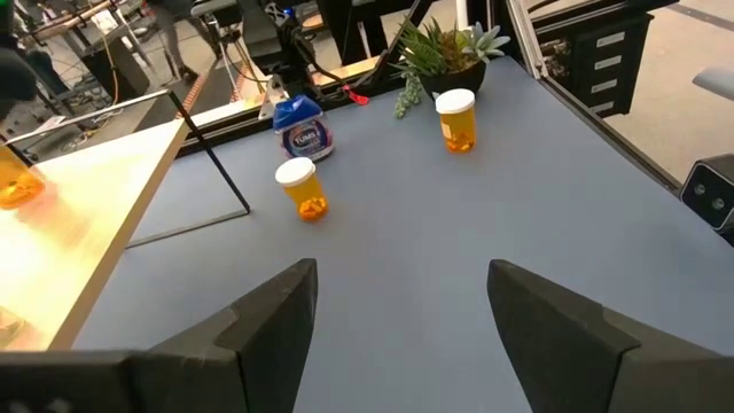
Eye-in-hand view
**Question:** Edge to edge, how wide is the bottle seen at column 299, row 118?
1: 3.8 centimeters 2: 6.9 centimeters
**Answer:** 2

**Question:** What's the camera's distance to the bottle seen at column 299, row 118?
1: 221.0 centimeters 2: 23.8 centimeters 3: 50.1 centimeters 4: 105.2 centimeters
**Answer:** 3

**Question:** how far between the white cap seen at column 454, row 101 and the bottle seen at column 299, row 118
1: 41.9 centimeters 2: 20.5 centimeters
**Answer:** 2

